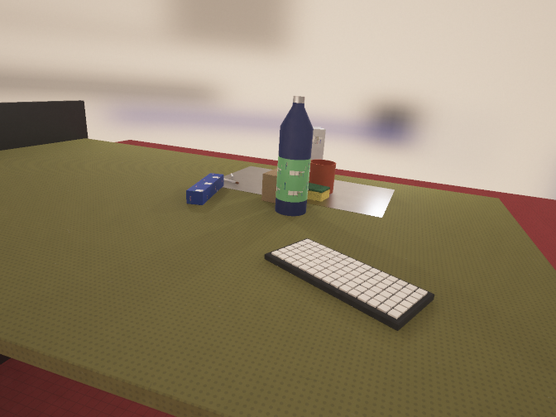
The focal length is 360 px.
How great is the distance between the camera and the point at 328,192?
3.775 feet

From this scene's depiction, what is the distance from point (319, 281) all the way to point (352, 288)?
0.058 metres

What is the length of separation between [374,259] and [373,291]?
161mm

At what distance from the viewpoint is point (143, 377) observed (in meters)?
0.443

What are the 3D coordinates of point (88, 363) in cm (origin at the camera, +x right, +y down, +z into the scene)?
(-23.2, 19.1, 46.1)

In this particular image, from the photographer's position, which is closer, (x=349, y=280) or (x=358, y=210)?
(x=349, y=280)

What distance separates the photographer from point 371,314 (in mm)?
572

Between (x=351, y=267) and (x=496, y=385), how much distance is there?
0.302 m

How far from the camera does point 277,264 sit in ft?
2.348

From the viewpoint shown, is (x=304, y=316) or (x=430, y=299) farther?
(x=430, y=299)

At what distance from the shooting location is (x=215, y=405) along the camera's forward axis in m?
0.410

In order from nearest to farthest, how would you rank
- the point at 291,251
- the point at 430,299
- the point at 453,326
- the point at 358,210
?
the point at 453,326 < the point at 430,299 < the point at 291,251 < the point at 358,210

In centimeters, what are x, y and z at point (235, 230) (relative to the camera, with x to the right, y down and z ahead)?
(-10.0, 5.3, 87.7)

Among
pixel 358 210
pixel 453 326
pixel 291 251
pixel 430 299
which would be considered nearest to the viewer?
pixel 453 326

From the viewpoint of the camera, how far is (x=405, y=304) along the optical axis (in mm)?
583

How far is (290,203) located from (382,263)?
31.8 cm

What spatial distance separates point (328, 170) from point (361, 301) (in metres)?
0.645

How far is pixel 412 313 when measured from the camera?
1.868ft

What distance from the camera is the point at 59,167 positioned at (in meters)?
1.314

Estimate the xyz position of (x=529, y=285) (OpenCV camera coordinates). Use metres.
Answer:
(0.500, 0.154, 0.696)

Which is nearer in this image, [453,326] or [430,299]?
[453,326]

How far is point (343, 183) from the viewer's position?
1.354 meters

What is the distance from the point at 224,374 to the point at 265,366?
0.169 ft
